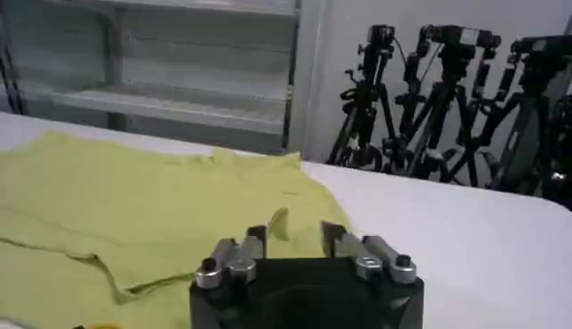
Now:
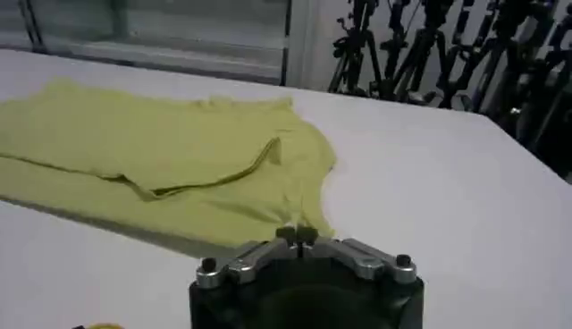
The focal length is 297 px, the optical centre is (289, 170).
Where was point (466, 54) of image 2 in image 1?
[487, 108]
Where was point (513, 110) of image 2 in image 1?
[555, 175]
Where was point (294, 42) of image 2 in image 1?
[298, 95]
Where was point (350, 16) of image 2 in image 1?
[360, 68]
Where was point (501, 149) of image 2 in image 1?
out of view
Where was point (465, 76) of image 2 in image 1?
[487, 131]
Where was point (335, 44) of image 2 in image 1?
[342, 96]
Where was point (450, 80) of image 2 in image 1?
[472, 135]
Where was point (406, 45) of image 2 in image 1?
[422, 99]
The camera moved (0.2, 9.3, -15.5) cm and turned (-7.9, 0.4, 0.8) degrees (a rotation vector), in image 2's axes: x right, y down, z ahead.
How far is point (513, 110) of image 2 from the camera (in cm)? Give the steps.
In image 1: (555, 175)
Lens distortion: small
Without the rotation = (555, 175) rotated by (7.9, -0.4, -0.8) degrees = (553, 130)
Disparity in x = 553 − 513 = 40 px
Pixels from centre = 553 − 289 = 264 px
Depth = (focal length × move right − pixels from centre × move ahead) / disparity = (297 × 0.2 − 264 × (-15.5)) / 40 = (59.4 − (-4092)) / 40 = 4151.4 / 40 = 103.8 cm
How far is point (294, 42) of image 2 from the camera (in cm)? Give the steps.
In image 1: (298, 95)
Lens distortion: small
Without the rotation = (298, 95) rotated by (7.9, -0.4, -0.8) degrees = (295, 49)
Disparity in y = 49 − 42 = 7 px, too small to triangulate
Estimated depth ≈ 136.7 cm
